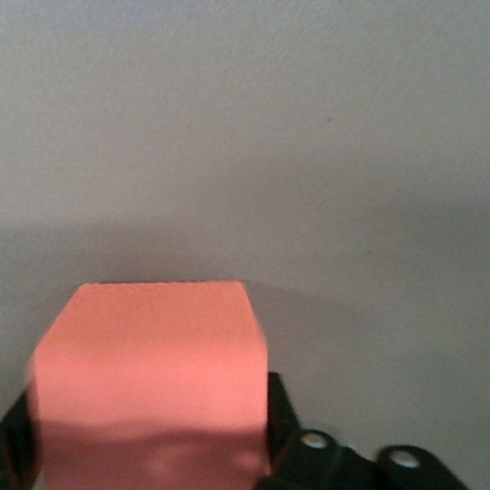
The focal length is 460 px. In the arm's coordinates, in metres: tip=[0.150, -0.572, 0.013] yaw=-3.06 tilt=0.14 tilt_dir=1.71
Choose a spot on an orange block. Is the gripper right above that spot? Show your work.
Orange block: at (149, 389)
Where the gripper would land: (159, 405)
Error right in the image ≈ 0.001 m
Error up in the image ≈ 0.033 m
Image right, in the arm's axes = (cos(yaw), sin(yaw)) = (cos(-3.06), sin(-3.06)) = (-0.997, -0.082)
Image up, in the arm's axes = (-sin(yaw), cos(yaw)) = (0.082, -0.997)
Move = error right * image right + error up * image up = 0.001 * (-0.997, -0.082) + 0.033 * (0.082, -0.997) = (0.002, -0.033) m
Goal = tip + move = (0.150, -0.572) + (0.002, -0.033) = (0.152, -0.605) m
Distance to move = sqrt(0.002^2 + (-0.033)^2) = 0.033 m
Lined up (within 0.02 m)? 0.033 >= 0.02, so no
